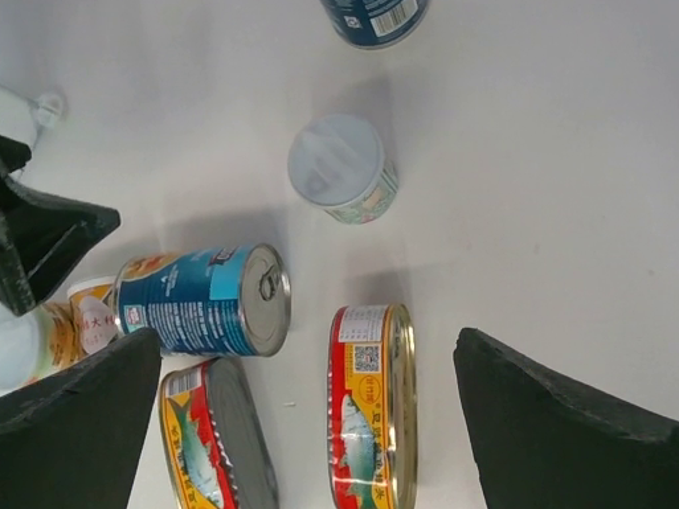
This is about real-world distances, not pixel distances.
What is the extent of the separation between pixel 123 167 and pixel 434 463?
38.9cm

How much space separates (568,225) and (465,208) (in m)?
0.072

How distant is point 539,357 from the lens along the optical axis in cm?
36.3

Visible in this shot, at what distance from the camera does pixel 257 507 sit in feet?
1.202

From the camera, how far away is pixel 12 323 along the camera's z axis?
15.80 inches

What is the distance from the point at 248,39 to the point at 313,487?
395mm

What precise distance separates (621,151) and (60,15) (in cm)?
57.1

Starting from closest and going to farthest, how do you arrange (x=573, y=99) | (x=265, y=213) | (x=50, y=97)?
(x=573, y=99) → (x=265, y=213) → (x=50, y=97)

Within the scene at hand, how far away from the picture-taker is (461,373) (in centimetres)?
14.3

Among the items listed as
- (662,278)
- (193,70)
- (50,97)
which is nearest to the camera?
(662,278)

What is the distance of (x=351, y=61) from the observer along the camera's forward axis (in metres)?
0.444

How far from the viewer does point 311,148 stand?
1.198 ft

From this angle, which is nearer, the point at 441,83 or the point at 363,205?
the point at 363,205

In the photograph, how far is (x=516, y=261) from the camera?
37.8 cm

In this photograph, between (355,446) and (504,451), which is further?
(355,446)

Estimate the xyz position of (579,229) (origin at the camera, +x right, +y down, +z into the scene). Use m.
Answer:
(0.167, -0.017, 0.370)

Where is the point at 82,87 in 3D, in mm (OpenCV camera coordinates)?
(-269, -175, 533)

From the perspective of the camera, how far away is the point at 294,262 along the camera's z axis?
429 millimetres

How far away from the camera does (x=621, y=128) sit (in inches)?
14.66

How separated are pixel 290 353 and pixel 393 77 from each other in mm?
241

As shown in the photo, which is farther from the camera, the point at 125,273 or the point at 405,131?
the point at 405,131

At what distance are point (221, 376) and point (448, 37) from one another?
321 mm

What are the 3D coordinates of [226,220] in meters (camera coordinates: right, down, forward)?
(-0.100, -0.030, 0.455)
